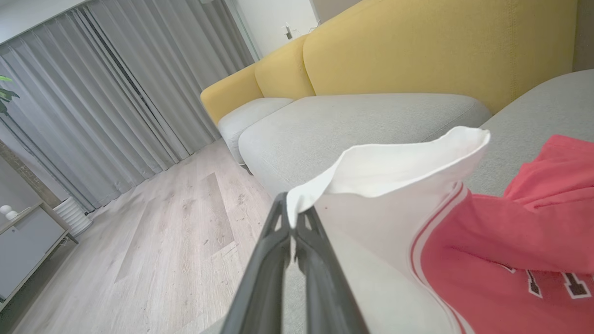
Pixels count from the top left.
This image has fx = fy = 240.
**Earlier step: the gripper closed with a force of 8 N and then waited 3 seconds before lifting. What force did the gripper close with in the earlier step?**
The gripper closed with a force of 8 N.

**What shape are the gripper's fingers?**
The gripper's fingers are long and narrow.

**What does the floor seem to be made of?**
The floor seems to be made of light wood or wood-look planks.

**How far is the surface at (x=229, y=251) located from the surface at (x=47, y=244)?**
6.3ft

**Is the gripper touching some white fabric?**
Yes, the gripper's tips are holding a piece of white fabric.

